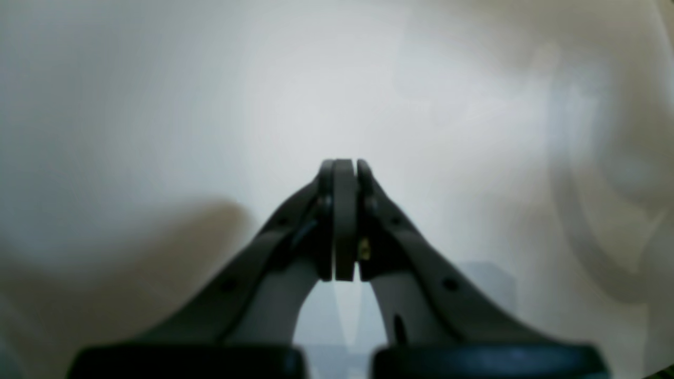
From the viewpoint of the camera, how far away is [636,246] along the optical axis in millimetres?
159

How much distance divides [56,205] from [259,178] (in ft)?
0.55

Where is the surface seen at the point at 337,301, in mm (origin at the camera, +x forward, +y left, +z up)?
(187, 3, -71)

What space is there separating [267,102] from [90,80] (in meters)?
0.14

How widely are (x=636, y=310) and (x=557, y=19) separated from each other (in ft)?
0.57

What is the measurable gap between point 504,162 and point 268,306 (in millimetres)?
161

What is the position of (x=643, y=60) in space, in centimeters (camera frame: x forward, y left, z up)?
(15.8, -17.0, 7.5)

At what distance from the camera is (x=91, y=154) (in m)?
0.21

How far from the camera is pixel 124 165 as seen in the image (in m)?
0.21

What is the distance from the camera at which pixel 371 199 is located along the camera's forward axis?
9.6 centimetres

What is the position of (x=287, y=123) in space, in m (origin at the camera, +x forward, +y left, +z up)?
(0.194, 0.037, 0.047)

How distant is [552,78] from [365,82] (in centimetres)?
11.0

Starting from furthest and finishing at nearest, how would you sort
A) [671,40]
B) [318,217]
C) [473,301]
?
[671,40] → [318,217] → [473,301]

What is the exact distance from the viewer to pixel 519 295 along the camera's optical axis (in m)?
0.17

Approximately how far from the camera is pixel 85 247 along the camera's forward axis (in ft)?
0.70

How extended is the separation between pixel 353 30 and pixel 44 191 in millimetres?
261

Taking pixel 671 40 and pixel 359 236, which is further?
pixel 671 40

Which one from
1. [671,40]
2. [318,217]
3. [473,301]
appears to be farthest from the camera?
[671,40]

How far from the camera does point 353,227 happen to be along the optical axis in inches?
3.80

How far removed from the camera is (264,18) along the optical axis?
0.19 meters

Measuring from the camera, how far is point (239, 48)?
7.74 inches

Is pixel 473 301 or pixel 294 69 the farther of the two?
pixel 294 69
